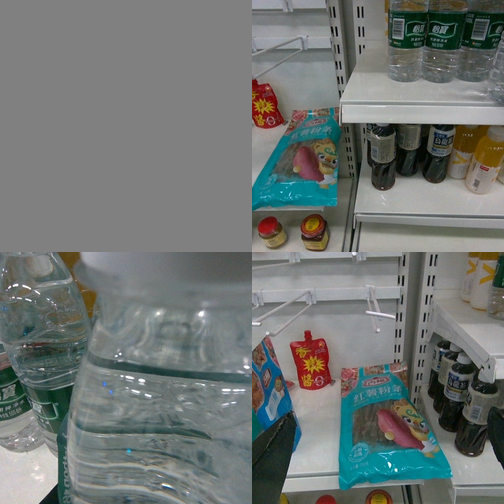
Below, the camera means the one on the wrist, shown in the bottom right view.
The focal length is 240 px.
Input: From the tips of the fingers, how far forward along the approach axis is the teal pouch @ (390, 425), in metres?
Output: 0.28 m.
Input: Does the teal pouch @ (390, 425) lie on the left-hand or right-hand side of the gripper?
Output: Right.
